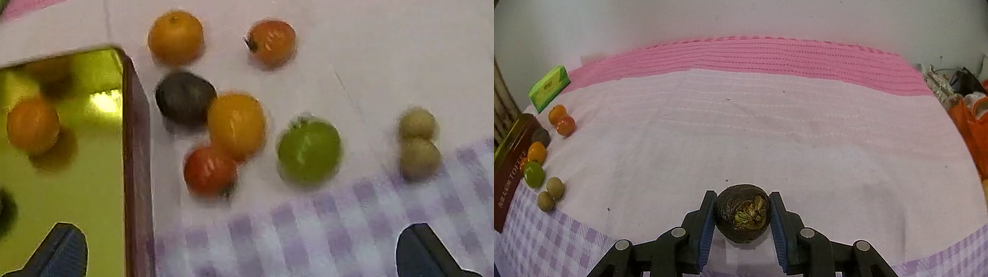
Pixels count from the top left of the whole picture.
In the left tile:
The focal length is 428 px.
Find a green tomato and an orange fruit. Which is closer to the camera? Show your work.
Green tomato: at (308, 150), depth ≈ 23.0 cm
Orange fruit: at (33, 123), depth ≈ 25.7 cm
Compare the depths: 23.0 < 25.7
Answer: green tomato
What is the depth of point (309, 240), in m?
0.231
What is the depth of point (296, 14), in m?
0.334
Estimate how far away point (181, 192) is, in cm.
25.5
